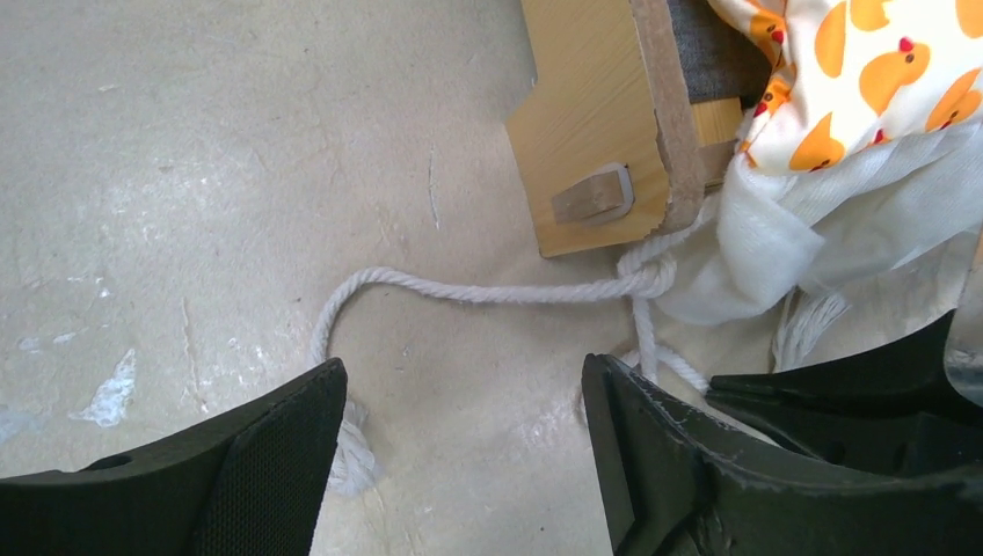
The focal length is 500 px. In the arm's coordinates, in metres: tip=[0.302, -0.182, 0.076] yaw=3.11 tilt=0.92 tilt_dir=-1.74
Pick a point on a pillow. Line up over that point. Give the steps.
Pillow: at (875, 81)
Spot straight below the gripper: (451, 349)
Error right in the picture: about 0.083 m
Error up in the picture: about 0.067 m
Picture right, in the arm's axes = (cos(yaw), sin(yaw)) = (cos(3.11), sin(3.11)) = (-1.000, 0.032)
Picture up, in the arm's axes = (-sin(yaw), cos(yaw)) = (-0.032, -1.000)
Move = error right * picture right + error up * picture up = 0.083 * (-1.000, 0.032) + 0.067 * (-0.032, -1.000) = (-0.085, -0.064) m
Target = tip + move = (0.302, -0.182) + (-0.085, -0.064) = (0.217, -0.246) m
Length of the move = sqrt((-0.085)^2 + (-0.064)^2) = 0.106 m
Lined up before moving (within 0.02 m)? 0.106 >= 0.02, so no
